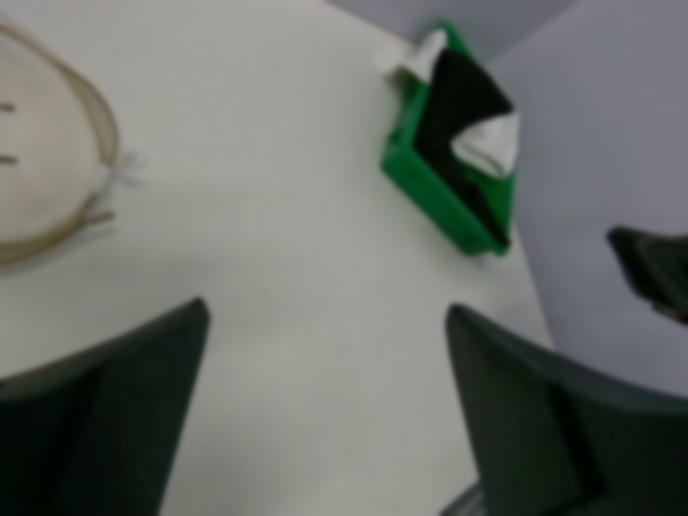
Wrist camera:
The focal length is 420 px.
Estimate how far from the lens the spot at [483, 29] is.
The spot at [483, 29] has a depth from the camera of 779 mm.
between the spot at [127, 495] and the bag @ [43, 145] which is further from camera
Of the spot at [127, 495] and the bag @ [43, 145], the more remote from the camera is the bag @ [43, 145].
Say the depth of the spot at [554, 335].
The distance from the camera to the spot at [554, 335] is 840 mm.
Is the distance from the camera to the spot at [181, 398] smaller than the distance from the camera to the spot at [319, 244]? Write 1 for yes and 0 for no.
1
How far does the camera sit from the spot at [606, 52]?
The distance between the lens and the spot at [606, 52] is 742 mm.
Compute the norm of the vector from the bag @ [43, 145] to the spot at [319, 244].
The direct distance between the bag @ [43, 145] and the spot at [319, 244] works out to 265 mm.
